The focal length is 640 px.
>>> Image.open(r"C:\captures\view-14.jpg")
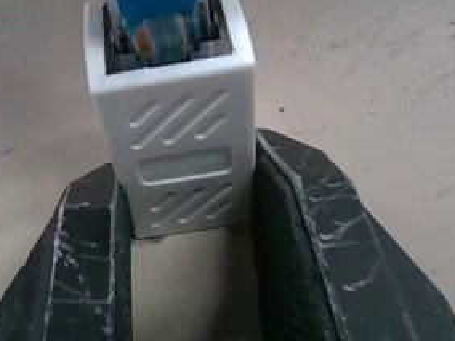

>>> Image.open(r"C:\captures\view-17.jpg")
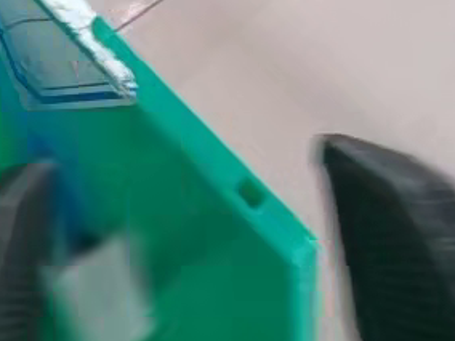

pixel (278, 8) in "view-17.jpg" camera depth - 35 cm
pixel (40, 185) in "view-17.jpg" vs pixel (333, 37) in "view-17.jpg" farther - pixel (333, 37) in "view-17.jpg"
